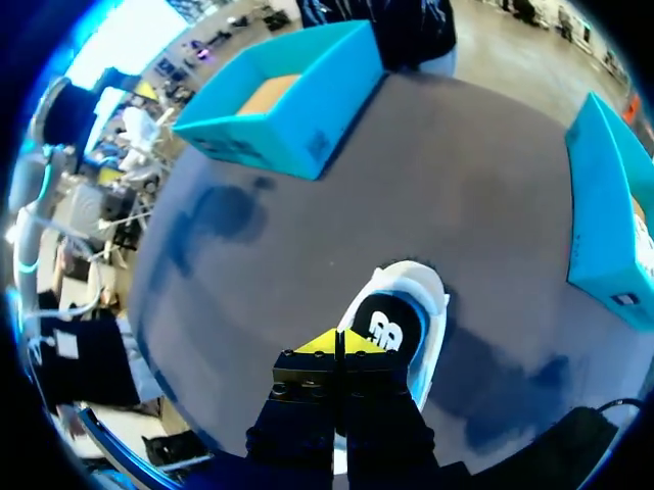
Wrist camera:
Prompt: Of point (x=390, y=242) and point (x=231, y=191), which one is farther from the camera?
Response: point (x=231, y=191)

Prompt: Let me know whether point (x=182, y=357) is farther from the camera than 26 cm.
Response: yes

Prompt: What depth would a depth sensor at the camera report for point (x=475, y=410)?
Response: 17.7 cm

Prompt: What depth would a depth sensor at the camera report for point (x=522, y=256)?
Response: 20.2 cm

Prompt: Point (x=241, y=357) is how far from the camera?
Response: 28.7 cm

